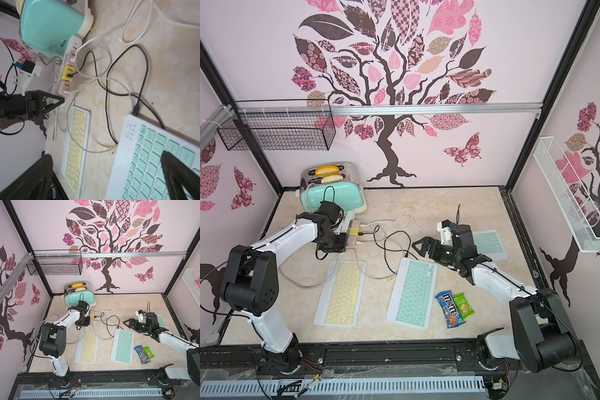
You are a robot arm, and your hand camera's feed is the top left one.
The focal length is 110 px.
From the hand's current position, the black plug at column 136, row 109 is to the right.
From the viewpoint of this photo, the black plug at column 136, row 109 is 21 cm away.
